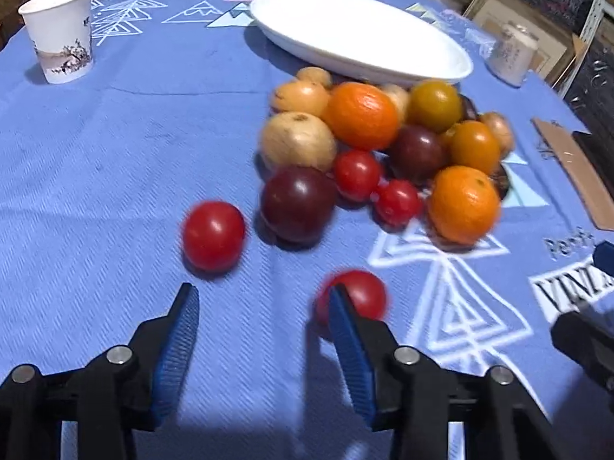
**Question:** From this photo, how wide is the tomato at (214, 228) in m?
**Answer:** 0.028

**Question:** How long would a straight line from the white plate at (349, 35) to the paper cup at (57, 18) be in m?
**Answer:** 0.318

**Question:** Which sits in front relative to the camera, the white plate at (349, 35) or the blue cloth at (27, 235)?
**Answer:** blue cloth

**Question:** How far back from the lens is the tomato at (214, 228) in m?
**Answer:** 0.143

